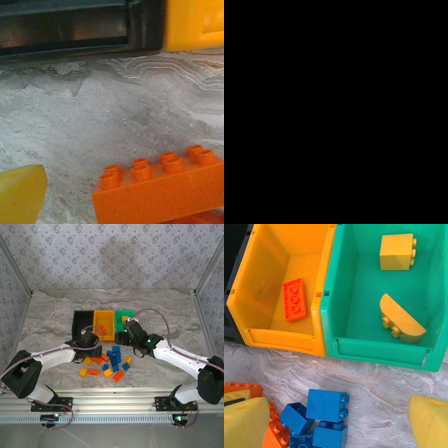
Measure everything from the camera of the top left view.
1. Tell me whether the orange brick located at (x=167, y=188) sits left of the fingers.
No.
